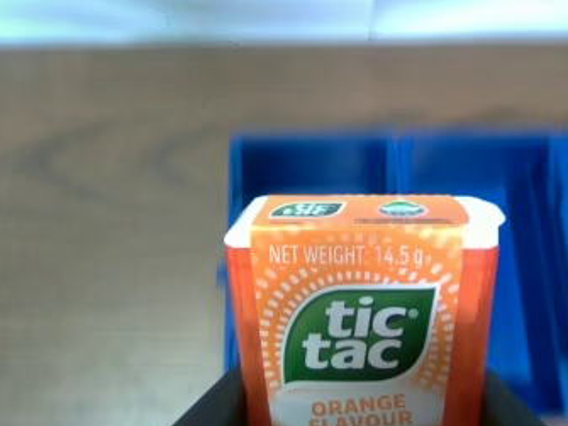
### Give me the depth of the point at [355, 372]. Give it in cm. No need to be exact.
8

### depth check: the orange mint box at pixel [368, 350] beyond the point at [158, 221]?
no

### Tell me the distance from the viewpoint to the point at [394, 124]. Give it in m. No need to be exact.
0.42

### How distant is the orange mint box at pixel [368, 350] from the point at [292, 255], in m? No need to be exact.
0.02

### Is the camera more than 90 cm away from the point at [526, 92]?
no

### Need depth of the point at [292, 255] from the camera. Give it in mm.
77

